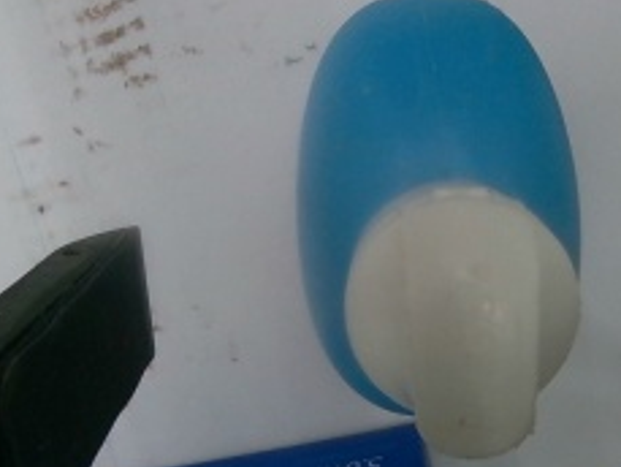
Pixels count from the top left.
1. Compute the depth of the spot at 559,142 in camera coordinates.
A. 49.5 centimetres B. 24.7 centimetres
B
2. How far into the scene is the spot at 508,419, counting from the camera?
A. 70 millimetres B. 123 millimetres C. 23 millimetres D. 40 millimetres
A
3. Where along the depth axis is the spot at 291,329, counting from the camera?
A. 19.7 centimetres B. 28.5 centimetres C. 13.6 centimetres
B
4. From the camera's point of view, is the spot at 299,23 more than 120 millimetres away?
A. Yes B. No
A
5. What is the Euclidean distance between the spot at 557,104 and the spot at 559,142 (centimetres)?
1.6 centimetres
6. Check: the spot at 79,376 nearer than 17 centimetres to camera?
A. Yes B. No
A
